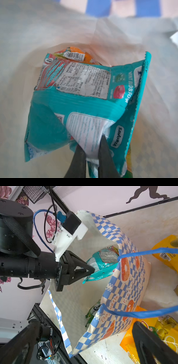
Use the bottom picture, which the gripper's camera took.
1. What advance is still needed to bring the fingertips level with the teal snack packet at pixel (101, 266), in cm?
approx. 17.1 centimetres
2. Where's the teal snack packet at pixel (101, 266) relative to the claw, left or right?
right
